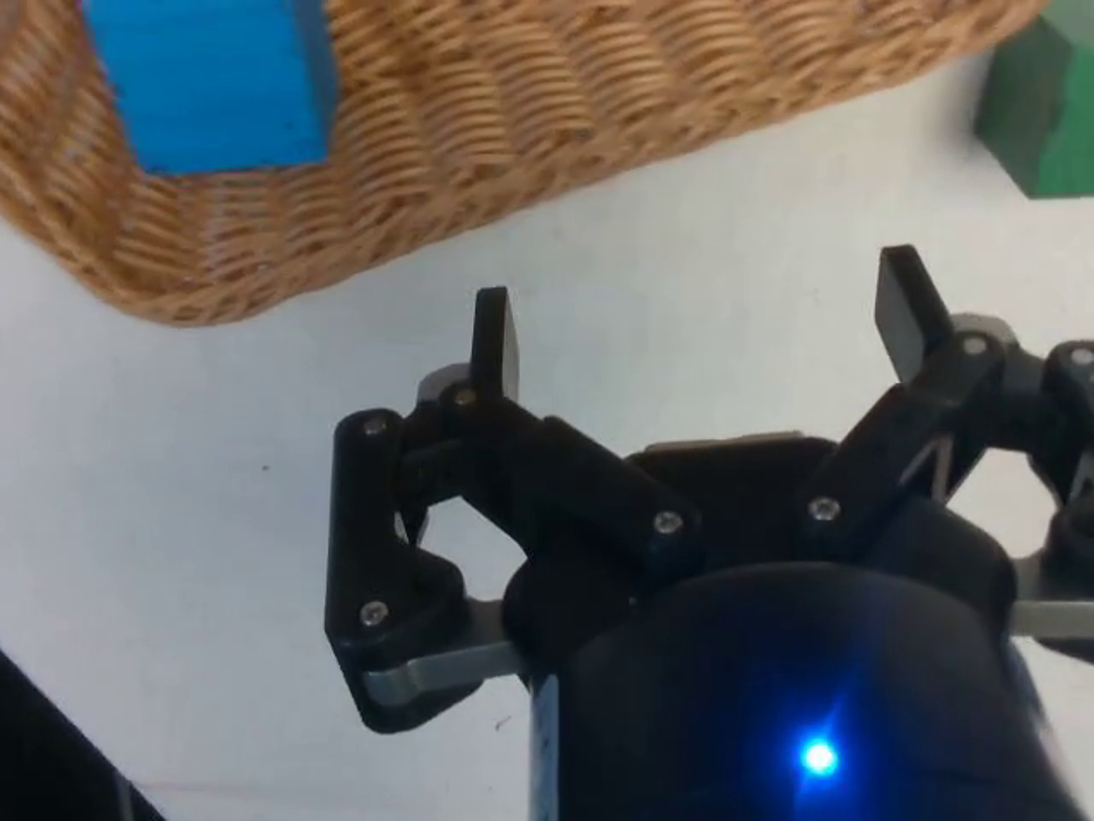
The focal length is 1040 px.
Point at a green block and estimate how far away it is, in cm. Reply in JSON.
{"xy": [1035, 120], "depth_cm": 31.4}
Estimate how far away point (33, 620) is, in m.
0.510
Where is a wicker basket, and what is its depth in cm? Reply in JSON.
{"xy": [488, 106], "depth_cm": 30.9}
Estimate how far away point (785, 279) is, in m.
0.394
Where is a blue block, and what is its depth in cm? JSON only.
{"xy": [226, 86], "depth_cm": 26.7}
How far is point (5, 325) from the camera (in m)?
0.395
